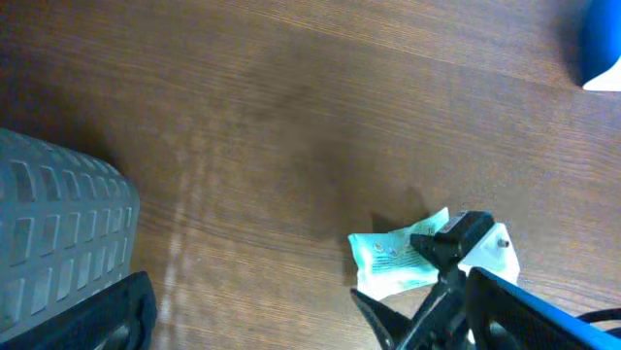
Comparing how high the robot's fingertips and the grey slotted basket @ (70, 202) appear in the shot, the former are lower.
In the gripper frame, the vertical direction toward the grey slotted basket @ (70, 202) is down.
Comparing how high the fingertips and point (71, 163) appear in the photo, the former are lower.
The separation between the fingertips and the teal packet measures 26.8 cm.
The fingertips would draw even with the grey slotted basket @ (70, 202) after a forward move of 12.2 cm.
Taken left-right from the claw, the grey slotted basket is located 17.3 cm left.
